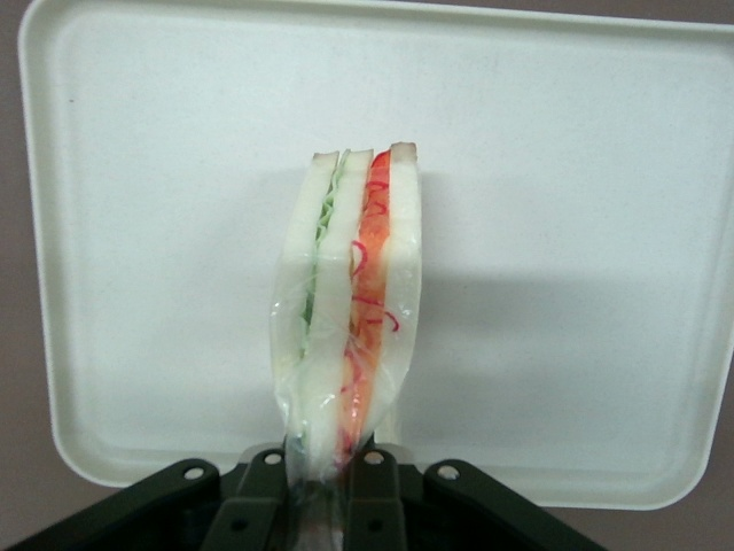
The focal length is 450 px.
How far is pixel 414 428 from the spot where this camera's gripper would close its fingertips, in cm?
11.3

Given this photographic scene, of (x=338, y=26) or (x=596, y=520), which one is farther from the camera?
(x=596, y=520)

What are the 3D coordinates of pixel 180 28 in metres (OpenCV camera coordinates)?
(-0.094, -0.126, 0.220)

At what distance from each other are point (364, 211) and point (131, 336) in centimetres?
17.2

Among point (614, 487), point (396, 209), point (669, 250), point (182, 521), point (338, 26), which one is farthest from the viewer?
point (614, 487)

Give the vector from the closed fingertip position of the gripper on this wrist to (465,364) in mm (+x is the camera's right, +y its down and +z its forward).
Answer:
(67, -5, 92)

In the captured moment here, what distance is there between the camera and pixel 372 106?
22.8 cm

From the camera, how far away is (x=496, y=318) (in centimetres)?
25.1

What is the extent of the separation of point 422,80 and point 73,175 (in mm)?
189

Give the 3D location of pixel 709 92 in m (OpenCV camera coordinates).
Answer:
(0.175, -0.097, 0.228)

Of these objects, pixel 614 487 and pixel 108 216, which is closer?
pixel 108 216

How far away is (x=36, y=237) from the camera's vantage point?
0.234 meters

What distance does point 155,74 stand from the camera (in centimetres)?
22.4

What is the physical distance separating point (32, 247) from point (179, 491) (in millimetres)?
210

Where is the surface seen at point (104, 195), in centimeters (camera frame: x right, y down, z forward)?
(-14.1, -4.6, 23.6)

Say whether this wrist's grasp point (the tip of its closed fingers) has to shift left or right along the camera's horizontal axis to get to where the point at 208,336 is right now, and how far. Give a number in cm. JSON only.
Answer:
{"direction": "left", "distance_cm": 8.0}

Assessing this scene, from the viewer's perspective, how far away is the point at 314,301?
14.0 centimetres

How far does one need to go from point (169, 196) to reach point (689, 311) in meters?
0.296

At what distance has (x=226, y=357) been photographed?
0.254m

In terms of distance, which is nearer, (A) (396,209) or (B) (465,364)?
(A) (396,209)

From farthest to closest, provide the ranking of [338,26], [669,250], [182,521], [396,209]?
[669,250] > [338,26] > [396,209] > [182,521]

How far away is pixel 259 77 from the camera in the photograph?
0.737 ft

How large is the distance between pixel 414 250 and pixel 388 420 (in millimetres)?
147

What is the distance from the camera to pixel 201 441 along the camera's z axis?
0.866 feet

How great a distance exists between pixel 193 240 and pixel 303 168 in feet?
0.235

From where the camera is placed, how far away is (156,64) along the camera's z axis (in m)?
0.223

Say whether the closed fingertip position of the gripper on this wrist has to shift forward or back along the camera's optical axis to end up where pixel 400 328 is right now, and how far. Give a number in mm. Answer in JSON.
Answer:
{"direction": "back", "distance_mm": 26}
